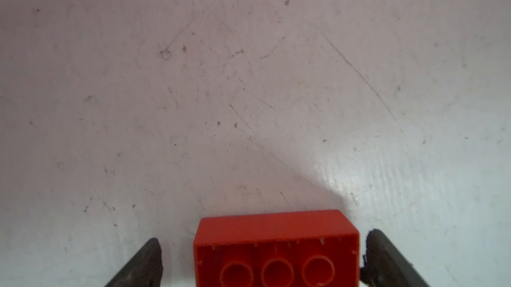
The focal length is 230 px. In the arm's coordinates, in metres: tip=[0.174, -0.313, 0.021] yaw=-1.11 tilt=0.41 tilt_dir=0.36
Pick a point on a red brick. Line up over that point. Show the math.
Red brick: pixel (276, 265)
Where the gripper would land: (241, 255)
Error right in the image ≈ 0.014 m
Error up in the image ≈ -0.001 m
Image right, in the arm's axes = (cos(yaw), sin(yaw)) = (cos(-1.11), sin(-1.11)) = (0.445, -0.896)
Image up, in the arm's axes = (-sin(yaw), cos(yaw)) = (0.896, 0.445)
Move = error right × image right + error up × image up = 0.014 × (0.445, -0.896) + (-0.001) × (0.896, 0.445) = (0.005, -0.013) m
Target = tip + move = (0.174, -0.313) + (0.005, -0.013) = (0.179, -0.326) m
Distance to move = √(0.005² + (-0.013)²) = 0.014 m
Lined up to begin with (within 0.02 m)? 0.014 < 0.02, so yes
